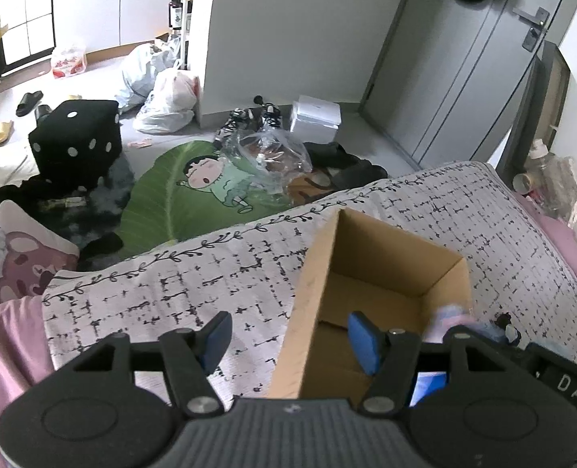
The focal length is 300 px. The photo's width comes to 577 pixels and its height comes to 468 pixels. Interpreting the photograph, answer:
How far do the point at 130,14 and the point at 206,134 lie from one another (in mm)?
1327

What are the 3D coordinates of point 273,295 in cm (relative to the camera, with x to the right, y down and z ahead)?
(-1.6, 6.5, 31.2)

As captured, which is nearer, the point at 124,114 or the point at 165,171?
the point at 165,171

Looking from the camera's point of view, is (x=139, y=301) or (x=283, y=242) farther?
(x=283, y=242)

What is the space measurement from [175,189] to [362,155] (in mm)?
845

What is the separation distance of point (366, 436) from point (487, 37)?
1381mm

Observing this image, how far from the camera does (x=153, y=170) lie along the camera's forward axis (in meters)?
1.00

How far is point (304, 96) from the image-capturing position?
4.256 ft

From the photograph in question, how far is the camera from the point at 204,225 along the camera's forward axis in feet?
2.96

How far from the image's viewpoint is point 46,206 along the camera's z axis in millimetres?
781

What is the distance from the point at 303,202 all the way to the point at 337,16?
86.4 cm

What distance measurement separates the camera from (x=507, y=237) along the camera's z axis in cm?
46.3

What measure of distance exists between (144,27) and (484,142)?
2163 millimetres

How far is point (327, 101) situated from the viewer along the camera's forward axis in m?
1.31

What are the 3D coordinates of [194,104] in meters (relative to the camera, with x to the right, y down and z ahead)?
(-0.394, -0.549, 1.135)

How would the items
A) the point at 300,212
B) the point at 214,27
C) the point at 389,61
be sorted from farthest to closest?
the point at 389,61, the point at 214,27, the point at 300,212

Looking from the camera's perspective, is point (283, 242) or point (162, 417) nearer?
point (162, 417)

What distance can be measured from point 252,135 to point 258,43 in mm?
403

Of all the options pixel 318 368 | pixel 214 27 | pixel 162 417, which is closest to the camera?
pixel 162 417

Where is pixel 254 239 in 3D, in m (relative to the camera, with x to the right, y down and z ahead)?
(-0.040, 0.006, 0.346)

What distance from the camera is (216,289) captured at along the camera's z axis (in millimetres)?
299

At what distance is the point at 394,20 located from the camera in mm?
1153

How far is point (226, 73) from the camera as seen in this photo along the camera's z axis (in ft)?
3.51
